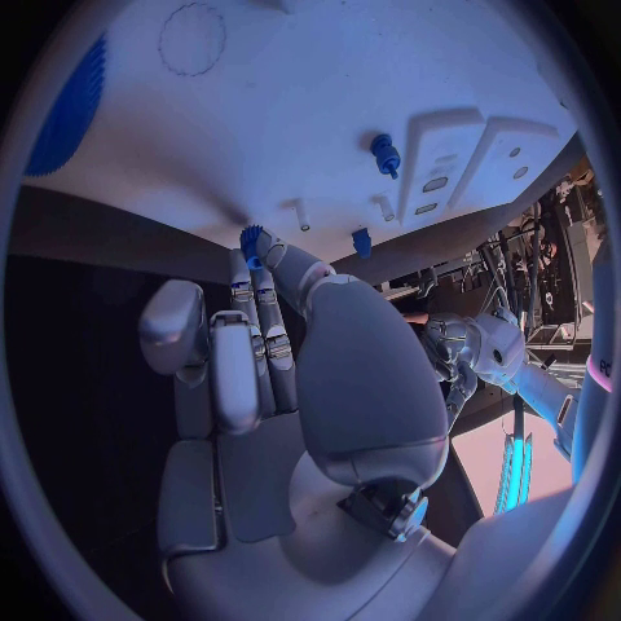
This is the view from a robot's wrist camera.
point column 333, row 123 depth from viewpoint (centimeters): 6.8
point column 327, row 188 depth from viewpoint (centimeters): 11.4
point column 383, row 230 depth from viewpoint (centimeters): 19.7
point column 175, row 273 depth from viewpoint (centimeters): 16.2
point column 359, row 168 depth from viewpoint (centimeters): 10.0
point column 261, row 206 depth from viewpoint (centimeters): 11.5
